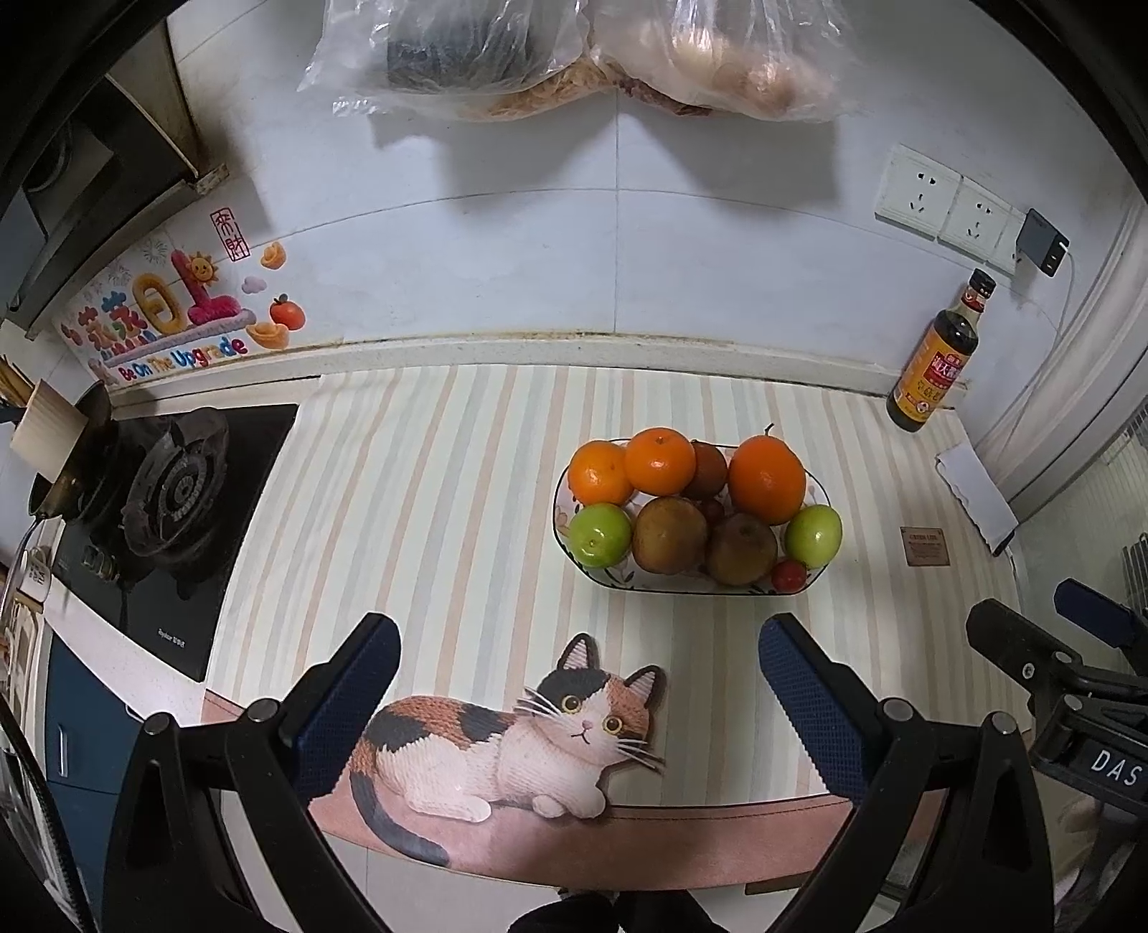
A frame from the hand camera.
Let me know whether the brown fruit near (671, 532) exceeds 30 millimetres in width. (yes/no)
Yes

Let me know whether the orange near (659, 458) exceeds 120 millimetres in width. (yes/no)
No

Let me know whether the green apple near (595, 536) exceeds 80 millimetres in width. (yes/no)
No

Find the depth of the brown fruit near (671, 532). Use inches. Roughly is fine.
13 inches

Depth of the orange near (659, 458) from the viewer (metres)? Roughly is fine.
0.35 metres

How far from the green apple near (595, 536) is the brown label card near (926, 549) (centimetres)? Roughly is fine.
39 centimetres

